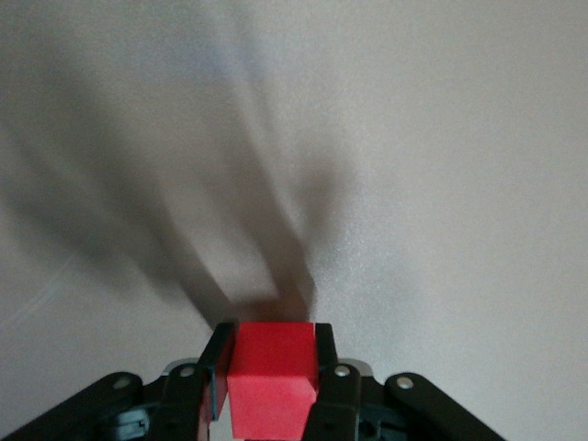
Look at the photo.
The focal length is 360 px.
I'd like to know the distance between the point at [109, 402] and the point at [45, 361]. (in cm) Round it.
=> Looks like 10 cm.
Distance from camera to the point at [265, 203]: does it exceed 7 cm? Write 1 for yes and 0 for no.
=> 1
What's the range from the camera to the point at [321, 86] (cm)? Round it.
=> 13 cm from the camera.
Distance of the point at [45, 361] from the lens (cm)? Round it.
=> It's 17 cm away.
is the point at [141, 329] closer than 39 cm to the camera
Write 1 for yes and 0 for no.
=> 1
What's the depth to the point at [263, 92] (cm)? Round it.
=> It's about 13 cm away.
